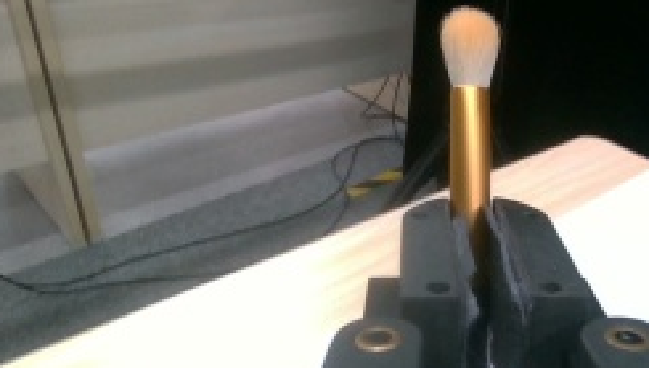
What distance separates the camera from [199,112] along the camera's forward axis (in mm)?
1524

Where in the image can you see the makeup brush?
(467, 115)

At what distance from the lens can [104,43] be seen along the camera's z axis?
51.87 inches

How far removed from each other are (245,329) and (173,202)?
138.8cm

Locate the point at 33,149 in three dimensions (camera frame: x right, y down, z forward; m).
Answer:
(-0.598, -0.069, 1.315)

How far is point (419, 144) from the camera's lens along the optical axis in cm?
150.7

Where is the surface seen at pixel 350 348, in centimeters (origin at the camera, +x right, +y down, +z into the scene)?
(0.3, 1.9, 6.7)

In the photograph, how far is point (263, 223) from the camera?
5.380ft

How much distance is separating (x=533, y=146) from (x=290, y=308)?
4.133 ft

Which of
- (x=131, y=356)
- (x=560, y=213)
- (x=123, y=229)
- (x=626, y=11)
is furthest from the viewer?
(x=123, y=229)

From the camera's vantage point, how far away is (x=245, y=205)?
171.1 cm

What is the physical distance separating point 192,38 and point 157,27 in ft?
0.277

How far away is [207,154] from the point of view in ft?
5.928

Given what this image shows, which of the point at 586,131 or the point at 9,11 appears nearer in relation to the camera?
the point at 9,11

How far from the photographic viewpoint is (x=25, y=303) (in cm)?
136.3

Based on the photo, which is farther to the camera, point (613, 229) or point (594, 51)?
point (594, 51)

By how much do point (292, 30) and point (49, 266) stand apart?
2.734 feet

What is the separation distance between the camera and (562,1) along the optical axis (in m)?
1.258
